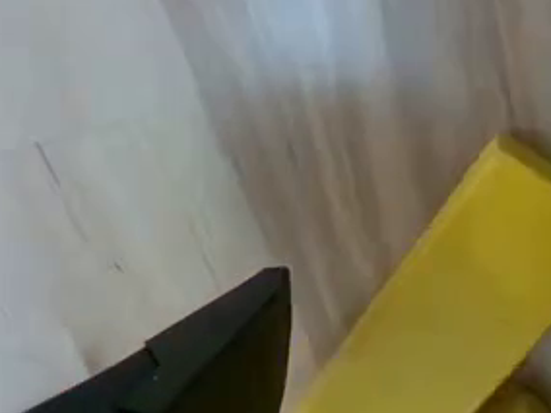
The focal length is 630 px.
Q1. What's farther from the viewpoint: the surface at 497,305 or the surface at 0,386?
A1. the surface at 0,386

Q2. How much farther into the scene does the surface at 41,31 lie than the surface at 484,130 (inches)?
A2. 0.9 inches

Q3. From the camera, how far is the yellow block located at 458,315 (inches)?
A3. 4.1 inches

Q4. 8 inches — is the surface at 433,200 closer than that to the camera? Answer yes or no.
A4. yes

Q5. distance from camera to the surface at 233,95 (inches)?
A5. 4.7 inches

